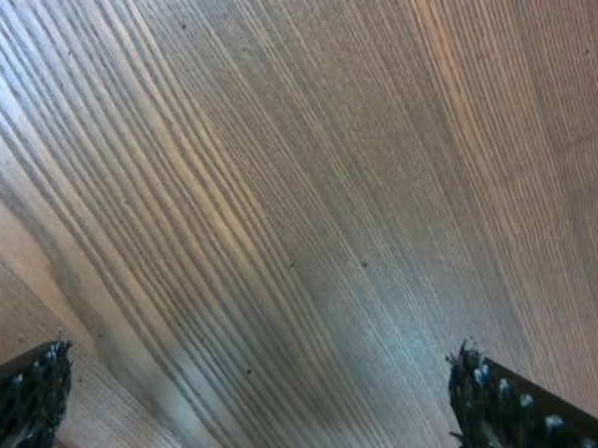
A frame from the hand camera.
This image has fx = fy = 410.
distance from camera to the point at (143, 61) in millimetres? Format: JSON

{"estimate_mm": 202}

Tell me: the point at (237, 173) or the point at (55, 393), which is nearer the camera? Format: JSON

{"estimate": "point at (55, 393)"}

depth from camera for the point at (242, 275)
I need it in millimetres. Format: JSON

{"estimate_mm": 256}

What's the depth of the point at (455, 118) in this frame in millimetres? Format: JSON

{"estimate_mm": 238}

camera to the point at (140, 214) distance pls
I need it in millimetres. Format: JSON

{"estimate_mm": 232}

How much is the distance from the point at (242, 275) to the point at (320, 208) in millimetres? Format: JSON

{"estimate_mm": 65}

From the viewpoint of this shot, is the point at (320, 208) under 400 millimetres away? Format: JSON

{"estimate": true}

